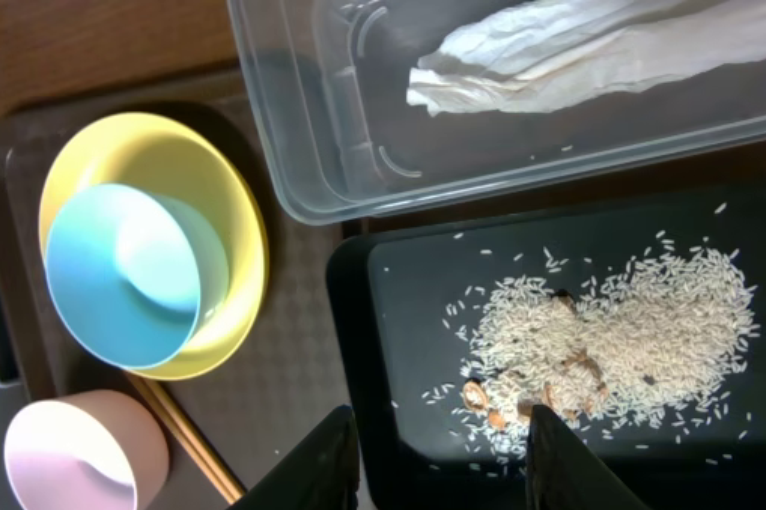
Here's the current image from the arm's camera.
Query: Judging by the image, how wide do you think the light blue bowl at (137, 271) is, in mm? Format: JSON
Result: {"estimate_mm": 117}
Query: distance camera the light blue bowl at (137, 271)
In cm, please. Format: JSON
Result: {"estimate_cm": 36.0}
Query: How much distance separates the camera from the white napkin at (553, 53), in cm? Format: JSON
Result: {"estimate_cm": 25.2}
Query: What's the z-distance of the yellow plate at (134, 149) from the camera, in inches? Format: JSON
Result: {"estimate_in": 13.4}
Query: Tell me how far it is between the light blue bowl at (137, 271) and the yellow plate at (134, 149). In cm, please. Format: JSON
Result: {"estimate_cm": 8.9}
